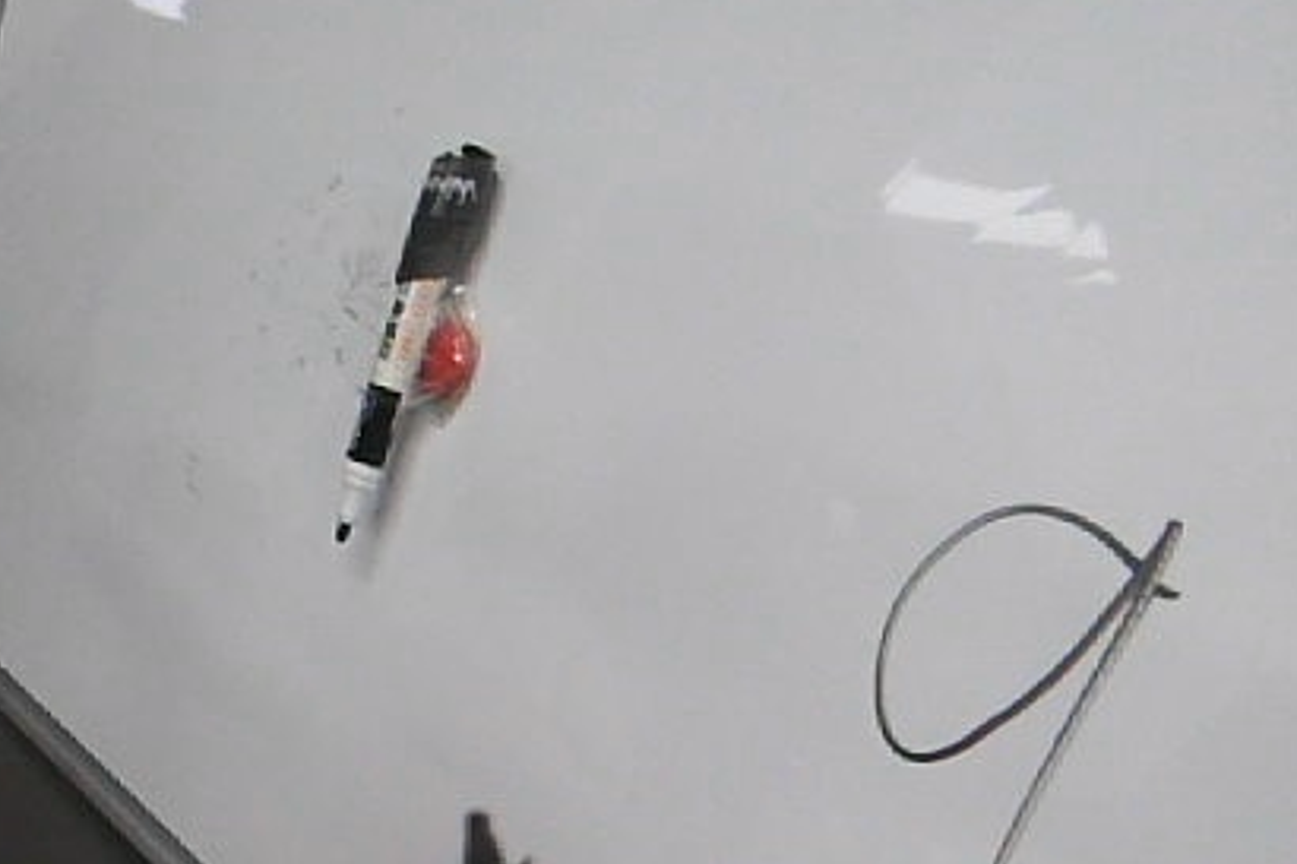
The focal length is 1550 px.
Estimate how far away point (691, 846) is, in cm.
46.7
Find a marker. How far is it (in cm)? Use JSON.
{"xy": [450, 216], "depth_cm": 52.0}
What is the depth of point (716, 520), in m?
0.460
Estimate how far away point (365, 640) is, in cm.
58.0
